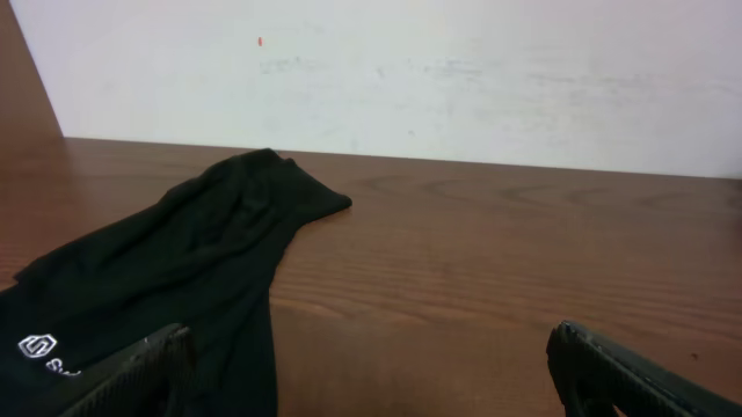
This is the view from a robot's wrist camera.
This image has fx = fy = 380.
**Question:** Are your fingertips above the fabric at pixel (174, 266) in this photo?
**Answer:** No.

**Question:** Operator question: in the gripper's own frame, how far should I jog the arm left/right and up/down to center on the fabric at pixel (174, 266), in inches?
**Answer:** Left: 6.9 inches, down: 4.6 inches.

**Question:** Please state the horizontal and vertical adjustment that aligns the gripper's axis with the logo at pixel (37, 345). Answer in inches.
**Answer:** Left: 8.5 inches, down: 4.5 inches.

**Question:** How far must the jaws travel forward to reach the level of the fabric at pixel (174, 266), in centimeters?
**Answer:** 20.0 centimeters.

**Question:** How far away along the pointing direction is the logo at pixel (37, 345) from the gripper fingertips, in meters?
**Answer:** 0.106 meters.

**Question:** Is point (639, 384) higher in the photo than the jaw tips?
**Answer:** No.

